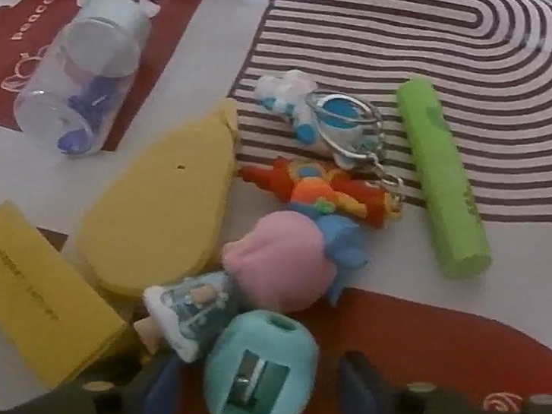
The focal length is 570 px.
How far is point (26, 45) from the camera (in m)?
0.275
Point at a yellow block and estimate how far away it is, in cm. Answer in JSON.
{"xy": [39, 300], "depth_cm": 16.4}
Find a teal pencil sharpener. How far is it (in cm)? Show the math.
Pixel: (263, 361)
Edge pixels: (211, 351), (308, 400)
Size in the image = sqrt((308 - 211)^2 + (400 - 351)^2) = 109 px
Real size: about 2.9 cm
Depth = focal length * real size / size in the image = 570 * 2.9 / 109 = 15.2 cm
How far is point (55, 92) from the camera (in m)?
0.218
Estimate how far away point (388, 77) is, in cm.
23.7
